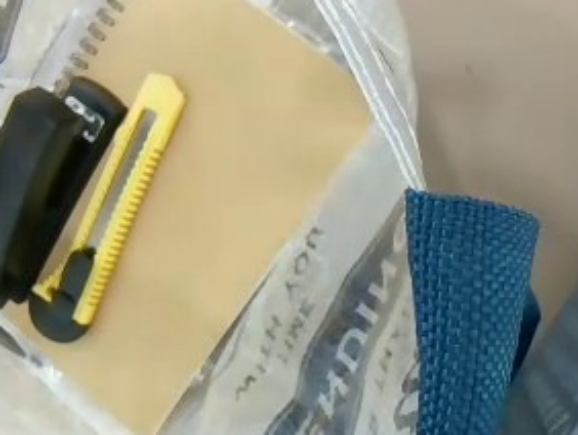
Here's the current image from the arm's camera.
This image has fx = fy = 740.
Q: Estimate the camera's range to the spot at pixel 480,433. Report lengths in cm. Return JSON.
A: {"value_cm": 10.8}
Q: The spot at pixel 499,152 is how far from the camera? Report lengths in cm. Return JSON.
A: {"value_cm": 36.7}
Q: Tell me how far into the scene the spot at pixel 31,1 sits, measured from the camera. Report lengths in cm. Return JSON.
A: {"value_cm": 39.1}
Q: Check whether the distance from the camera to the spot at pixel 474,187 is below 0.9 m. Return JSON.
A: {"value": true}
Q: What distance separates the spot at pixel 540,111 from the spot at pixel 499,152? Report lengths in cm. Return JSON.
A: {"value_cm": 3.1}
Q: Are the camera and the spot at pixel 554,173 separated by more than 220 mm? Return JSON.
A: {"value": true}
